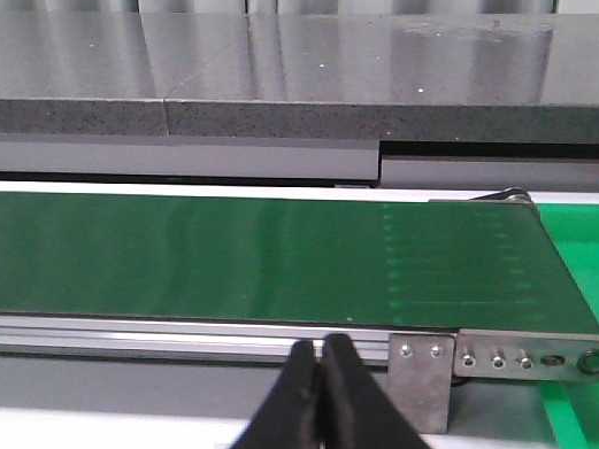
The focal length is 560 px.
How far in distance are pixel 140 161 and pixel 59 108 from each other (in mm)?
94

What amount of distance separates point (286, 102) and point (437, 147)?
16.5 centimetres

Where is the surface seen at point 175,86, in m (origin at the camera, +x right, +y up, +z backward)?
(-0.136, 0.151, -0.628)

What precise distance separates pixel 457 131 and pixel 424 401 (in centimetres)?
32.6

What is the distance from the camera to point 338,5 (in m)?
1.162

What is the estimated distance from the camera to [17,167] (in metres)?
0.645

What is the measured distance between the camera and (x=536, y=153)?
584 mm

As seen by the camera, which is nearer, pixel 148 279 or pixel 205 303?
pixel 205 303

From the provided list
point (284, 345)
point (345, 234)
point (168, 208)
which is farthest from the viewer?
point (168, 208)

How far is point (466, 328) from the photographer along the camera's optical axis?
0.288 metres

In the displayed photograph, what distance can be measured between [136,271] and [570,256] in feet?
1.143

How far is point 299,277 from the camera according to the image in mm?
336

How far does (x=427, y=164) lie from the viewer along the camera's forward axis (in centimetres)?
59.7

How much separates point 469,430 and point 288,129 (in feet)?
1.155

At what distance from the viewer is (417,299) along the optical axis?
0.313m

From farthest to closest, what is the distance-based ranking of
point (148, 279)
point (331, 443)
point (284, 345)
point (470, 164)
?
point (470, 164) → point (148, 279) → point (284, 345) → point (331, 443)

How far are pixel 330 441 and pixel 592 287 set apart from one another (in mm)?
408

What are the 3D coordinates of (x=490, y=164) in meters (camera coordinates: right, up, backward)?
(0.200, 0.062, -0.588)

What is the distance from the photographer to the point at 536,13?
1101mm

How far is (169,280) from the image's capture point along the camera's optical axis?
33.7 centimetres

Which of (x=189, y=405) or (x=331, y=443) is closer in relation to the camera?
(x=331, y=443)

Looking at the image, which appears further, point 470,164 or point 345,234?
point 470,164

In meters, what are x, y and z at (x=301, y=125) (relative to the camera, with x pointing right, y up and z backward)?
(0.002, 0.100, -0.574)
